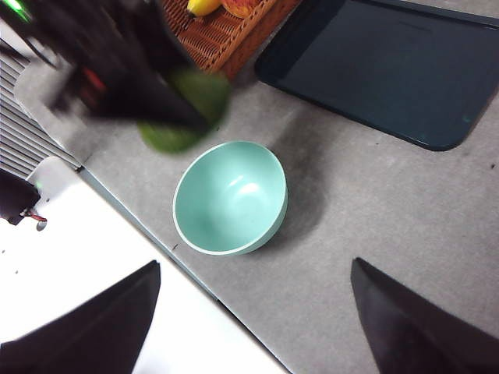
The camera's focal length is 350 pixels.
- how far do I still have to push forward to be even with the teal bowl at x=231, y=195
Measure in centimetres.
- 26.4 cm
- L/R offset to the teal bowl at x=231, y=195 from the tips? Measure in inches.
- 1.1 in to the left
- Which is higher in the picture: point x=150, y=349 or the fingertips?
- the fingertips
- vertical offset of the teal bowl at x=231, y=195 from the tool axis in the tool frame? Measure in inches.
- 3.2 in down
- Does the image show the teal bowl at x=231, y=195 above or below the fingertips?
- above
